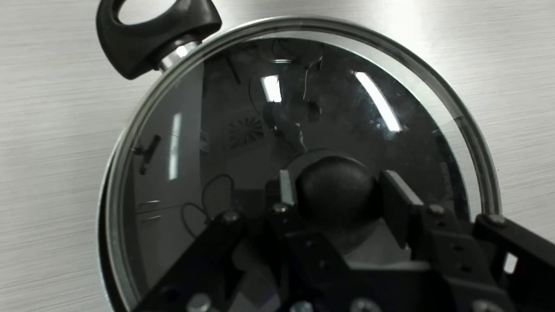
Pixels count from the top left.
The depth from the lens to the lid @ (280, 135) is 219 mm.
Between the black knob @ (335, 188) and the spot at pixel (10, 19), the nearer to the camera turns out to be the black knob @ (335, 188).
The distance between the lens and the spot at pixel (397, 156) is 228 mm.
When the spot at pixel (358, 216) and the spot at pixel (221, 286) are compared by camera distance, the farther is the spot at pixel (358, 216).
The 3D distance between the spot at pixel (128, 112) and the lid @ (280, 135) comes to 154 mm.
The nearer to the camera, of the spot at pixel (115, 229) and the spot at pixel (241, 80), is the spot at pixel (115, 229).
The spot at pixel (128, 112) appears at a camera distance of 288 mm.
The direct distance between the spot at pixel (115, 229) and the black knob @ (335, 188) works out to 131 mm.
